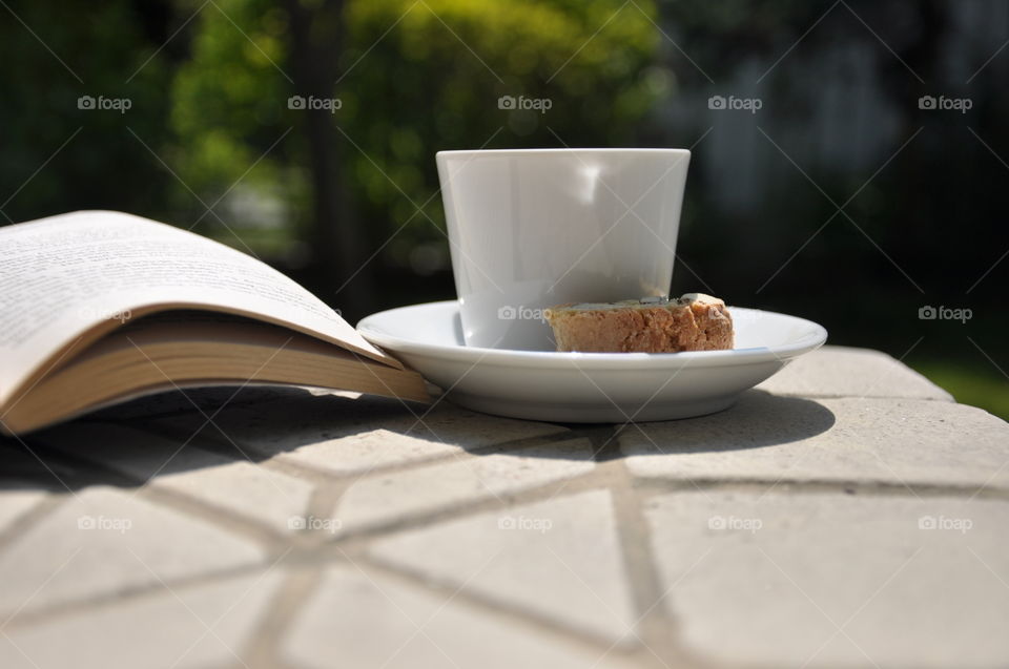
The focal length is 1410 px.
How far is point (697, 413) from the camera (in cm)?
44.1
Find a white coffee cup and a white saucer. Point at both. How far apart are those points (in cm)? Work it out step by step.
White coffee cup: pixel (557, 233), depth: about 48.0 cm
White saucer: pixel (588, 370), depth: about 40.8 cm
Offset across the image: about 4.5 cm
Depth offset = 48.0 - 40.8 = 7.2 cm
Total distance = sqrt(offset across the image^2 + depth offset^2) = sqrt(4.5^2 + 7.2^2) = 8.5 cm
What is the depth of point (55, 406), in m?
0.38
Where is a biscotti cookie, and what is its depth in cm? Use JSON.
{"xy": [643, 325], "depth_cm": 44.4}
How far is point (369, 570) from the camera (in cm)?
32.7
